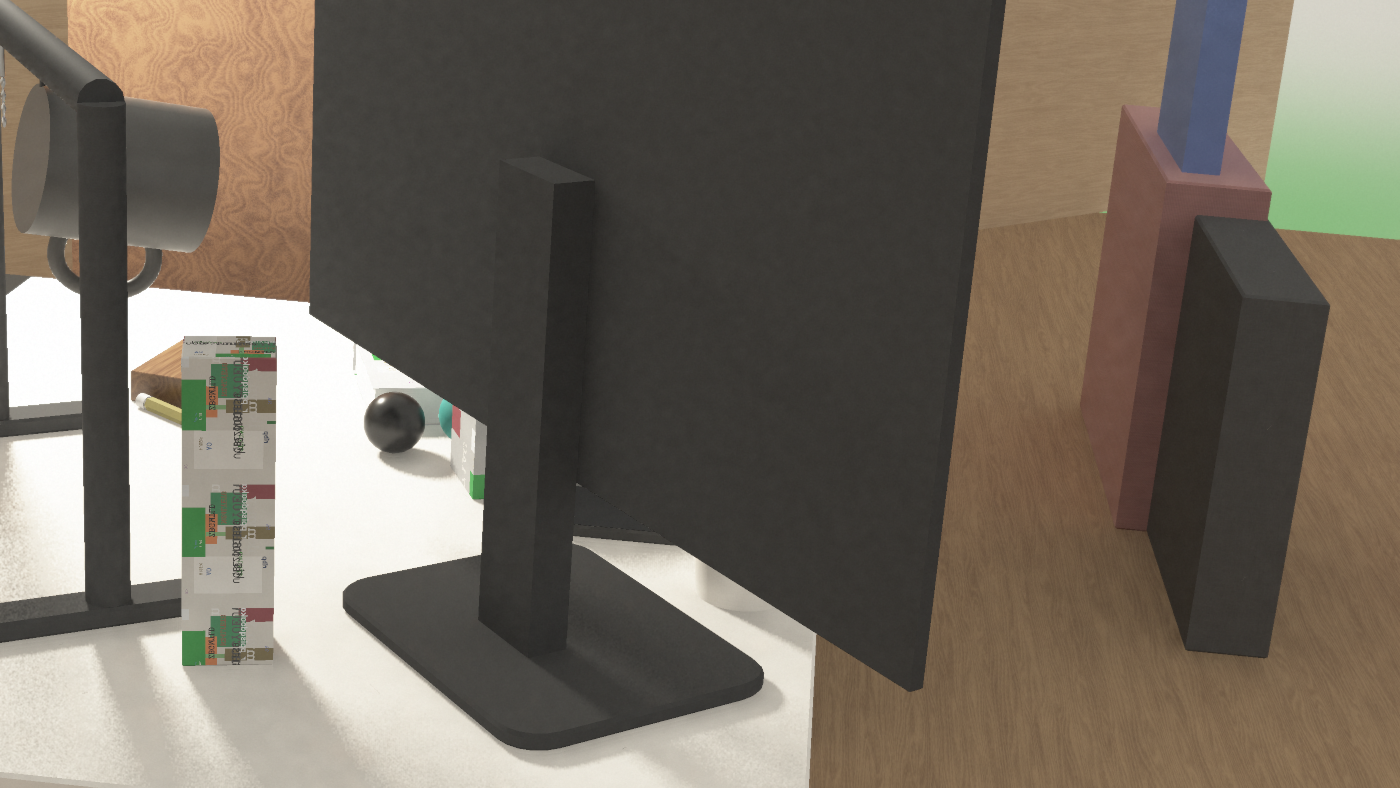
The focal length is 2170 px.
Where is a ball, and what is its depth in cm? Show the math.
Location: (394, 422)
Edges: (363, 422), (424, 422)
Apparent size = 424 − 363 = 61 px
True size ≈ 4.2 cm
Depth = focal length × true size / apparent size = 2170 × 4.2 / 61 = 149.4 cm
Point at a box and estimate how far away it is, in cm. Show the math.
Location: (228, 499)
Edges: (229, 336), (229, 664)
Apparent size = 664 − 336 = 328 px
True size ≈ 18.2 cm
Depth = focal length × true size / apparent size = 2170 × 18.2 / 328 = 120.4 cm
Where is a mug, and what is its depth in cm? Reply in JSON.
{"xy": [155, 179], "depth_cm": 126.0}
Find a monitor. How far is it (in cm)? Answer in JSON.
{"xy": [659, 319], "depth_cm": 110.1}
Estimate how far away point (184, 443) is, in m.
1.142
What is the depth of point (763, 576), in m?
1.057
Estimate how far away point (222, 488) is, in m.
1.154
